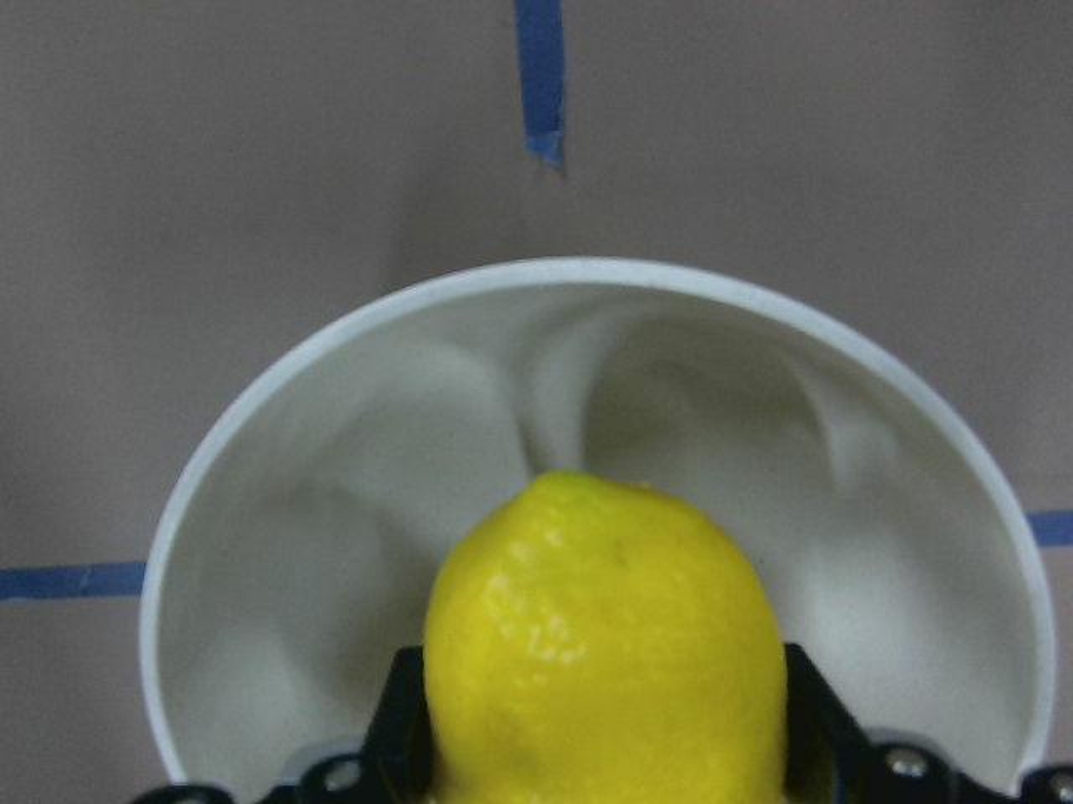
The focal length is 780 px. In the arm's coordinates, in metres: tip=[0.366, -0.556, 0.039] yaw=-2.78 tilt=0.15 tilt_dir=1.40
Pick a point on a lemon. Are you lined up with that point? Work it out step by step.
Lemon: at (606, 665)
Spot straight below the gripper: (597, 684)
Offset right in the image ≈ 0.002 m
Offset up in the image ≈ 0.022 m
Image right, in the arm's axes = (cos(yaw), sin(yaw)) = (cos(-2.78), sin(-2.78)) = (-0.935, -0.354)
Image up, in the arm's axes = (-sin(yaw), cos(yaw)) = (0.354, -0.935)
Move = offset right * image right + offset up * image up = 0.002 * (-0.935, -0.354) + 0.022 * (0.354, -0.935) = (0.006, -0.021) m
Target = tip + move = (0.366, -0.556) + (0.006, -0.021) = (0.372, -0.577) m
Length of the move = sqrt(0.006^2 + (-0.021)^2) = 0.022 m
Lined up (within 0.02 m)? 0.022 >= 0.02, so no
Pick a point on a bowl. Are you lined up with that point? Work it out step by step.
Bowl: at (319, 510)
Spot straight below the gripper: (597, 684)
Offset right in the image ≈ -0.065 m
Offset up in the image ≈ 0.028 m
Image right, in the arm's axes = (cos(yaw), sin(yaw)) = (cos(-2.78), sin(-2.78)) = (-0.935, -0.354)
Image up, in the arm's axes = (-sin(yaw), cos(yaw)) = (0.354, -0.935)
Move = offset right * image right + offset up * image up = -0.065 * (-0.935, -0.354) + 0.028 * (0.354, -0.935) = (0.071, -0.003) m
Target = tip + move = (0.366, -0.556) + (0.071, -0.003) = (0.437, -0.559) m
Length of the move = sqrt(0.071^2 + (-0.003)^2) = 0.071 m
Lined up (within 0.02 m)? 0.071 >= 0.02, so no
